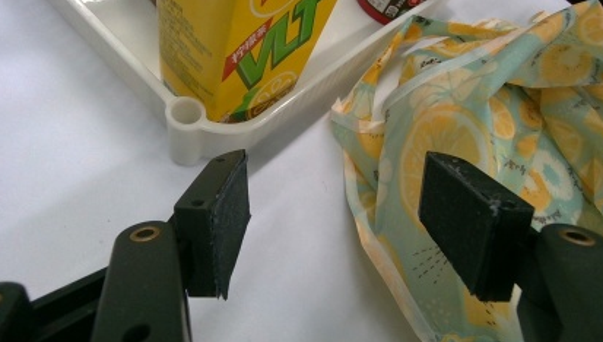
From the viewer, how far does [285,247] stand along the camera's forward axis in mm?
164

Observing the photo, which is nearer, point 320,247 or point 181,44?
point 181,44

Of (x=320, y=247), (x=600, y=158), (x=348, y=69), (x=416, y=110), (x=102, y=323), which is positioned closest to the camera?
(x=102, y=323)

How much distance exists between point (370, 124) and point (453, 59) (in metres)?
0.054

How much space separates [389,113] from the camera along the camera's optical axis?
0.546 feet

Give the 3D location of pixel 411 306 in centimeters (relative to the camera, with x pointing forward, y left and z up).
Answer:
(14.6, -5.1, -6.3)

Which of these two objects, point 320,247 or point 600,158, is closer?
point 320,247

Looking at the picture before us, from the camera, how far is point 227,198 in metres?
0.082

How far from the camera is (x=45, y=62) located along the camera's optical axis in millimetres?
166

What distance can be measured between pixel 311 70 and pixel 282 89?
0.051 metres

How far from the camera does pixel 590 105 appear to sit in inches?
10.26

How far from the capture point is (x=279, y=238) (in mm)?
165

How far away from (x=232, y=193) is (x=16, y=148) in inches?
4.99

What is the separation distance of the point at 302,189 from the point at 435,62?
98 millimetres

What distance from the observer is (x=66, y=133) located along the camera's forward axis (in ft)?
0.506

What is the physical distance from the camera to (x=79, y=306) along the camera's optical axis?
0.062 m

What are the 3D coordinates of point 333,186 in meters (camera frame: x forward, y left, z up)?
(0.188, -0.019, -0.009)
